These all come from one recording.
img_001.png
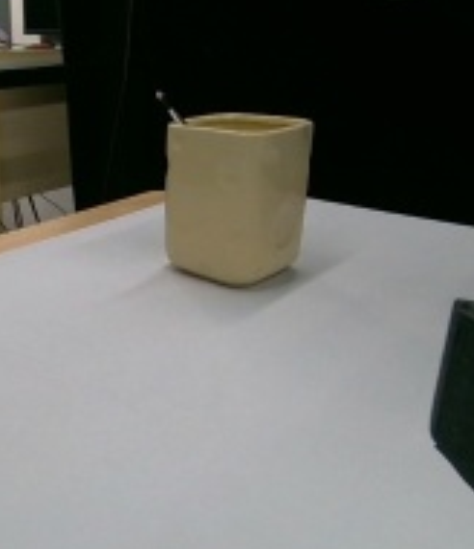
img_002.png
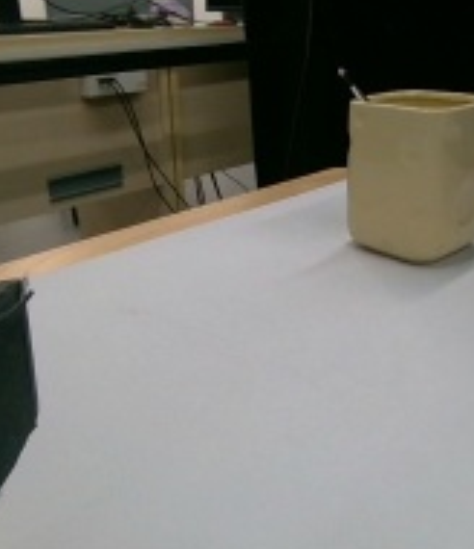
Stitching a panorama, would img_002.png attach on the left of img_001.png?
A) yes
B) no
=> A
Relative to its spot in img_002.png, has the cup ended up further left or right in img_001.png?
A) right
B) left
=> B
